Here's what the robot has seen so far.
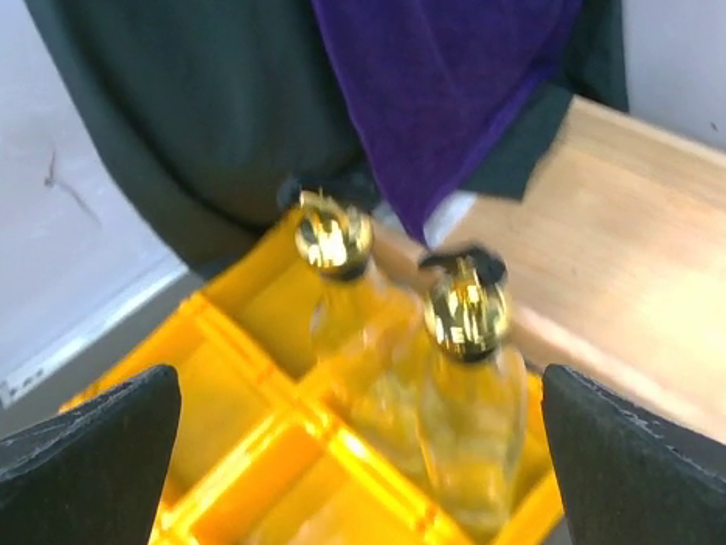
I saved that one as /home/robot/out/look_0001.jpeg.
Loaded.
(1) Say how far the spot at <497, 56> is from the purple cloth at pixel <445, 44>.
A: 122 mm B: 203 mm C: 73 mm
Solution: C: 73 mm
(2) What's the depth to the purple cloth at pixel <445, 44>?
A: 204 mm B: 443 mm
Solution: B: 443 mm
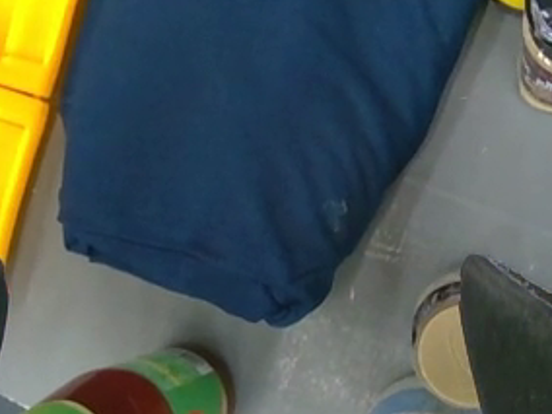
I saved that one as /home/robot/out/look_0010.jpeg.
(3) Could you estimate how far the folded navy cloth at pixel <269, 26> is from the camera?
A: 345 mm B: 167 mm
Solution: A: 345 mm
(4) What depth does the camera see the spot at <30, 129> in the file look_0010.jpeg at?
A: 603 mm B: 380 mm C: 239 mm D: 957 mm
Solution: B: 380 mm
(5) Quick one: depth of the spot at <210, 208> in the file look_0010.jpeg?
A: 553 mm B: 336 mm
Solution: B: 336 mm
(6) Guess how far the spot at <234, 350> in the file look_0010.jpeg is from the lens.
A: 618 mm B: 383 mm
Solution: B: 383 mm
